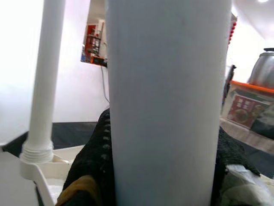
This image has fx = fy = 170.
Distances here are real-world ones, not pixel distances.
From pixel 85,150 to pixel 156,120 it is 30 mm.
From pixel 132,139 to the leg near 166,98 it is 16 mm.
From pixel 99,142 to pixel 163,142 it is 25 mm.
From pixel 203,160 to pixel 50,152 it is 405 mm.
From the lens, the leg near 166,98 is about 51 mm away.
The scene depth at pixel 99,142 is 64 mm.
